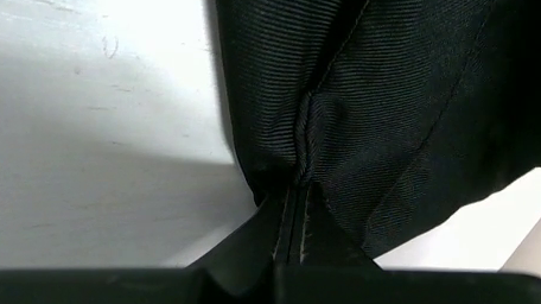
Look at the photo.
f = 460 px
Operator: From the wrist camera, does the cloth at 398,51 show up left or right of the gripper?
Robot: right
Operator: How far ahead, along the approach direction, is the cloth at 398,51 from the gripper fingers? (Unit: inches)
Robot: The cloth at 398,51: 0.9 in.
